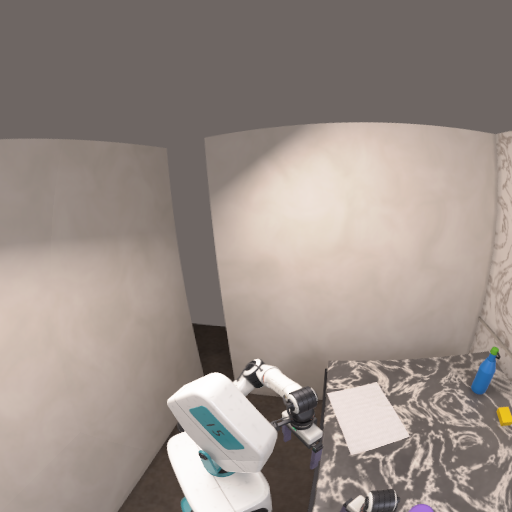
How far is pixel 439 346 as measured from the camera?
1739mm

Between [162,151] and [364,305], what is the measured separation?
1.998 meters

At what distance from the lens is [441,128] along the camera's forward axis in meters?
1.322

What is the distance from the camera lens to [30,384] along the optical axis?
794 mm

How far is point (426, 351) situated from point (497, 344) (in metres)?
0.643

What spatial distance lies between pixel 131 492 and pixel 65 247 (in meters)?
1.819

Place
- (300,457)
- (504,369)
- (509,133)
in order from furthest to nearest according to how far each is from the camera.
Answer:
(300,457) > (504,369) > (509,133)

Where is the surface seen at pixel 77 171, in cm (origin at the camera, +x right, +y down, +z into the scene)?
(-97.3, -46.1, 114.0)

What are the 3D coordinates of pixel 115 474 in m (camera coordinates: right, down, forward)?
(-0.959, 1.491, 1.148)

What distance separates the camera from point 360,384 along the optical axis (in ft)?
4.113

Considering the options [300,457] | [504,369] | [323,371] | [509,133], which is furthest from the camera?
[323,371]

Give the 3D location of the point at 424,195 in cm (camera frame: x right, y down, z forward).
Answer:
(115.2, -41.4, 149.4)

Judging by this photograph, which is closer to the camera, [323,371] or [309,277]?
[309,277]

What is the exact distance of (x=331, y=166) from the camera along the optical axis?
63.71 inches

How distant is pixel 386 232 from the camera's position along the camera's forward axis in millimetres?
1640

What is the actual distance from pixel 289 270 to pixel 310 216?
0.426 metres

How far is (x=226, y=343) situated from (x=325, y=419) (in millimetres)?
2364

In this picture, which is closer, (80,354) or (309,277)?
(80,354)

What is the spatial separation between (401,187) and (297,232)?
0.800m

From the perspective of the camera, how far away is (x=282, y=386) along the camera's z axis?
64.3 cm

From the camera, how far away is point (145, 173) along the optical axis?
1731 millimetres

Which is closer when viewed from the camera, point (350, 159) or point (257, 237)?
point (350, 159)

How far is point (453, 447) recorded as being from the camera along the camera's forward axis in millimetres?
692
